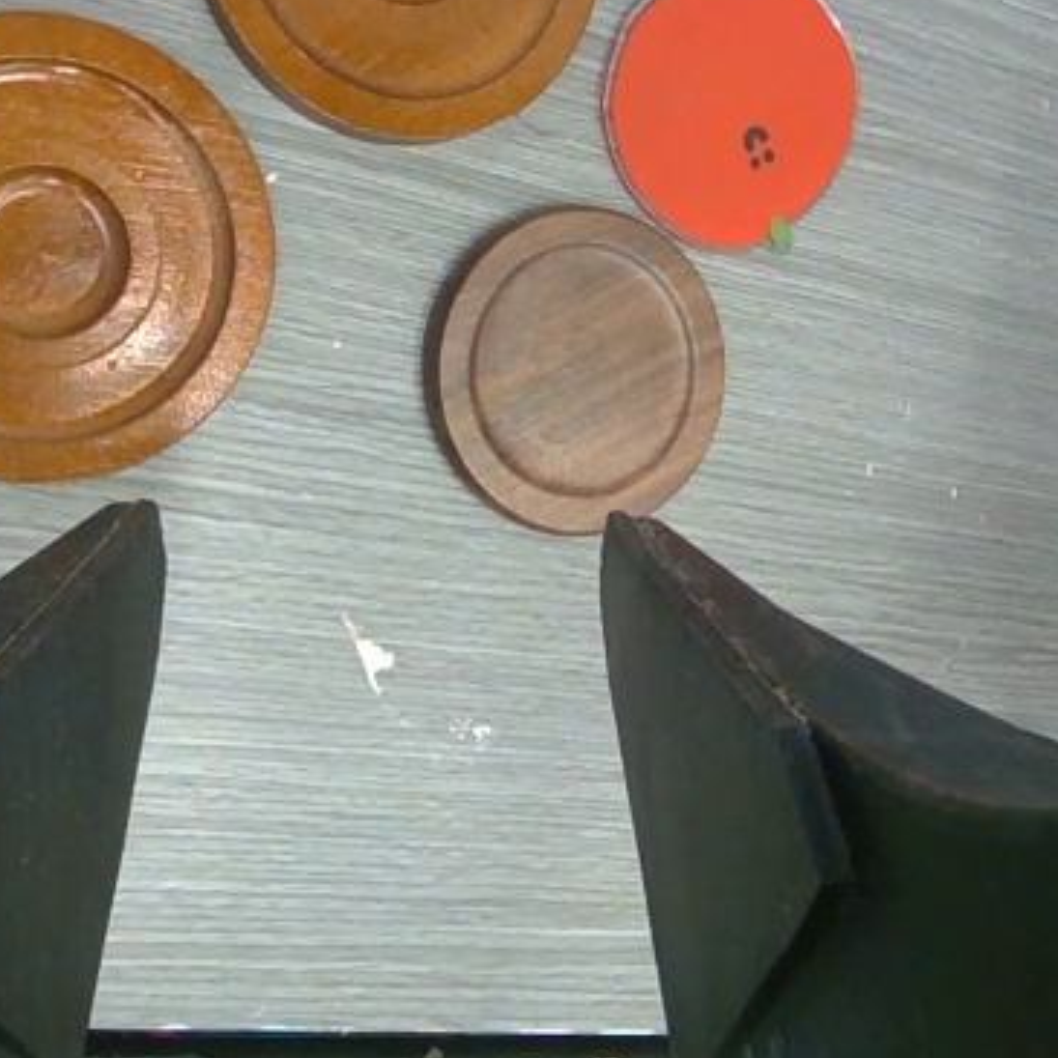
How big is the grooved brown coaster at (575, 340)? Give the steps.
Real size ≈ 8.8 cm
Opposite edges: (579, 210), (579, 531)
Size in pixels = 531 - 210 = 321 px
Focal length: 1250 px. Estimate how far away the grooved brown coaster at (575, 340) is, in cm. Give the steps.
Distance = focal length * real size / size in pixels = 1250 * 8.8 / 321 = 34.3 cm
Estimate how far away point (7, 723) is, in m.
0.090
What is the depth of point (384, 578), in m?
0.331
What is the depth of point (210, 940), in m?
0.318
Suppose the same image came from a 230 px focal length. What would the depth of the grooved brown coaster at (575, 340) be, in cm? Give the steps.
Distance = focal length * real size / size in pixels = 230 * 8.8 / 321 = 6.3 cm
